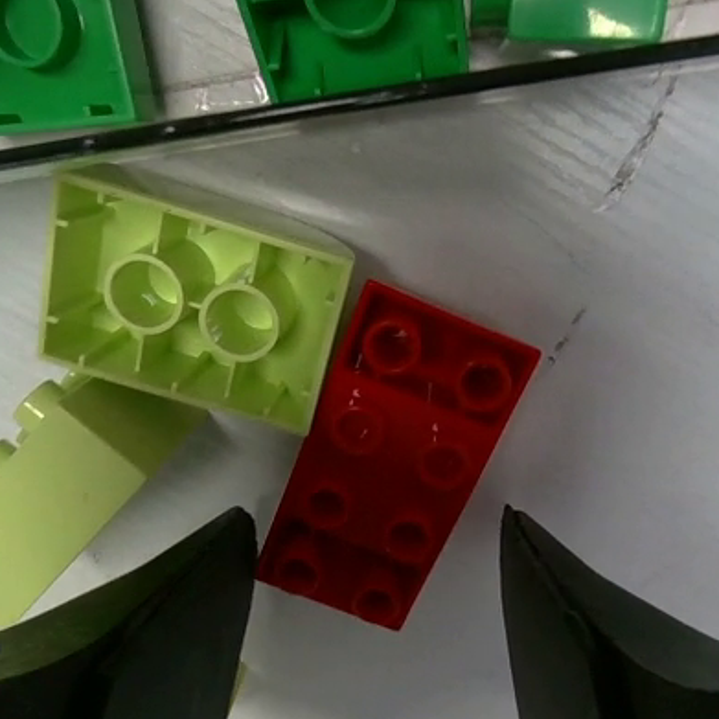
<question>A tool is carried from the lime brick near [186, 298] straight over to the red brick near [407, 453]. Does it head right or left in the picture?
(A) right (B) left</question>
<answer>(A) right</answer>
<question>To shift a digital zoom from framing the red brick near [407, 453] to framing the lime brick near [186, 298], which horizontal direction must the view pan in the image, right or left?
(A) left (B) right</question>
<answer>(A) left</answer>
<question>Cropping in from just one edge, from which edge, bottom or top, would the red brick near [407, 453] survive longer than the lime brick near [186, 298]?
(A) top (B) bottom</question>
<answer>(A) top</answer>
